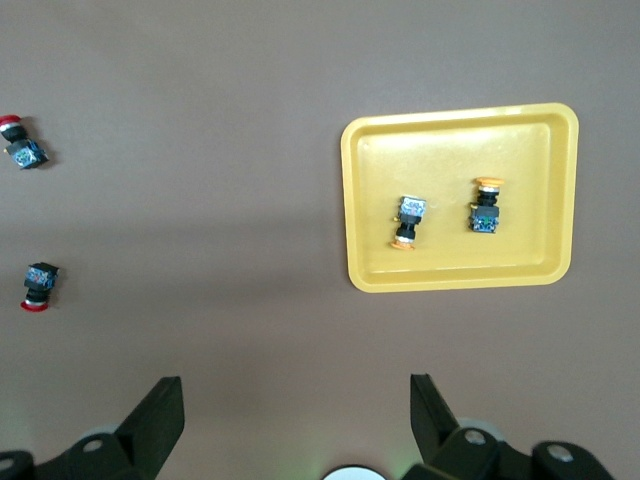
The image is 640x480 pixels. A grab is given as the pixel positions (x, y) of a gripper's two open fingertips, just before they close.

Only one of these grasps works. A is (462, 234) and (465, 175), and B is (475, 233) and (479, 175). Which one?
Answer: B

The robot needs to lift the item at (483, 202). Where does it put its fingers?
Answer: [[464, 201], [501, 207]]

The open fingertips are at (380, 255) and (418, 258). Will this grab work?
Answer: No

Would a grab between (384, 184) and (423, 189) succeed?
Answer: No

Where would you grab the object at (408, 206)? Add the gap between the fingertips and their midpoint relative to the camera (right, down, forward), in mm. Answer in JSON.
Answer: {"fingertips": [[386, 219], [423, 225]], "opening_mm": 58, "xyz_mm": [128, -30, 599]}

